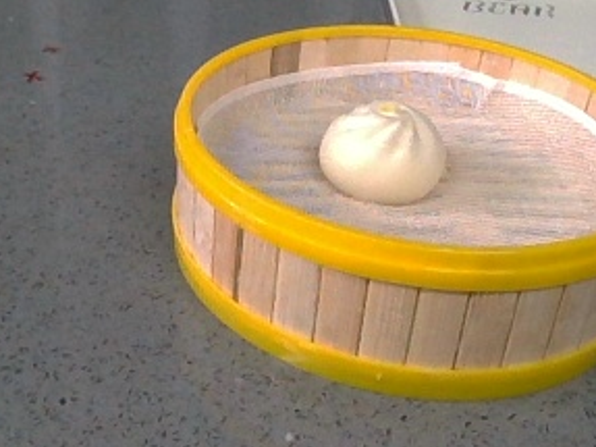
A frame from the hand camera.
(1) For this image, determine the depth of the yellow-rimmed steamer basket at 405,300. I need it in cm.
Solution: 29.8 cm
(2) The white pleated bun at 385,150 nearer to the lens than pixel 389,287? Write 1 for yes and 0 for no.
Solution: 0
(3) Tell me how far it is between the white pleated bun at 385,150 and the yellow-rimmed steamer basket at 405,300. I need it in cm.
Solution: 9.4 cm
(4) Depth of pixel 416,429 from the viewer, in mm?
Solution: 309 mm
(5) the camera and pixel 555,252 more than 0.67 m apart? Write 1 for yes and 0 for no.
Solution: 0
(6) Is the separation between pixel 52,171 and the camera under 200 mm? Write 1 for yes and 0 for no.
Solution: 0
